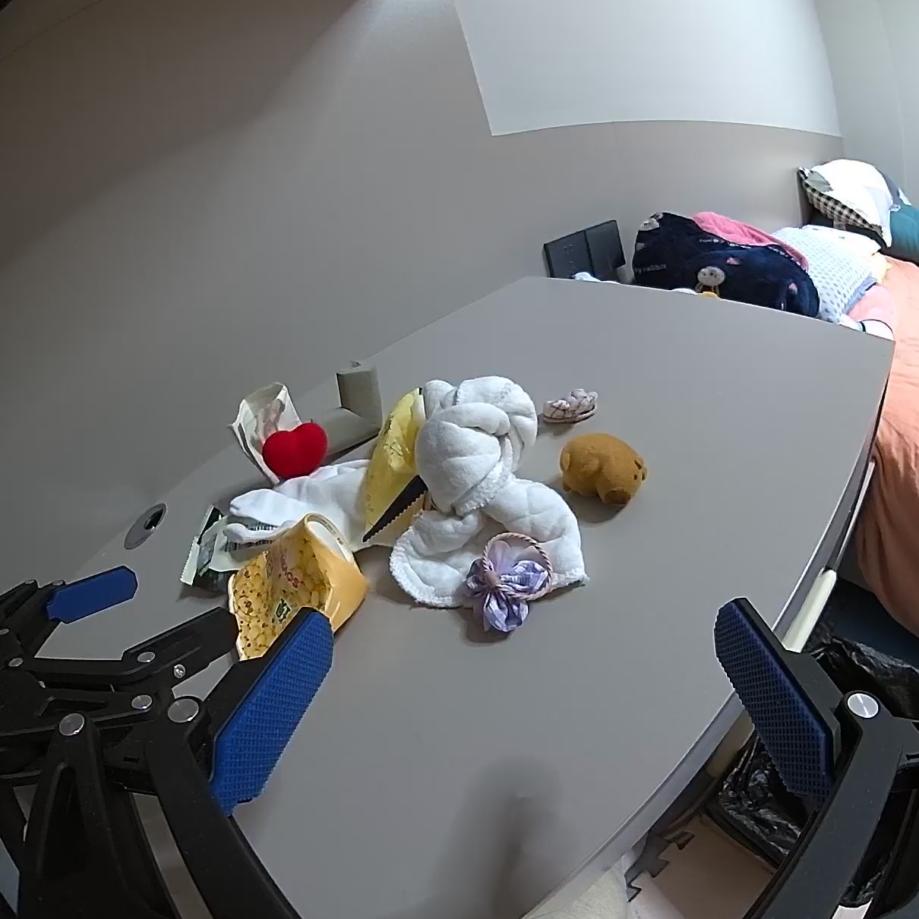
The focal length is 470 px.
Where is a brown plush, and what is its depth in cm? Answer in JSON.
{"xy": [600, 465], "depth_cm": 24.2}
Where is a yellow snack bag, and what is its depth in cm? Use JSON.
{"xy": [309, 568], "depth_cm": 20.5}
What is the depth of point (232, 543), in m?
0.257
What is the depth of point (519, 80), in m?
0.490
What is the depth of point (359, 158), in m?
0.417
